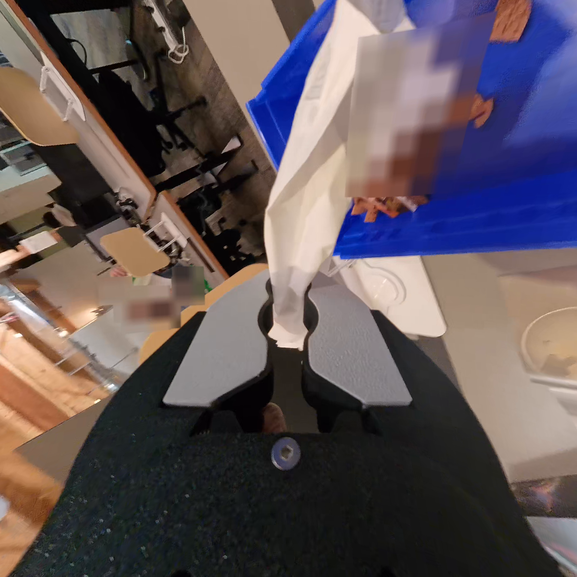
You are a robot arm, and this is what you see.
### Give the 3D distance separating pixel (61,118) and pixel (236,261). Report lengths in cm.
136.6 cm

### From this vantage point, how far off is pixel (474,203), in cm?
25.1 cm

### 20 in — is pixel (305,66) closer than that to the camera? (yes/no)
yes

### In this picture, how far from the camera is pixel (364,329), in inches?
3.4 in

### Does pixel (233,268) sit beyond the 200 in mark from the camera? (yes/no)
no

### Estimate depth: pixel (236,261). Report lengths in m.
2.253 m

